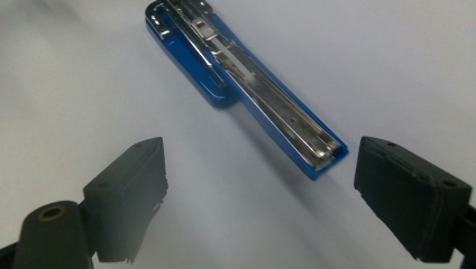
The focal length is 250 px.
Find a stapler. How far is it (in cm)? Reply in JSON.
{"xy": [247, 84], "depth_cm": 15.2}
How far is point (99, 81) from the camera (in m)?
0.21
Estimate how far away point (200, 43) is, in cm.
18.0
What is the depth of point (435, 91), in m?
0.17
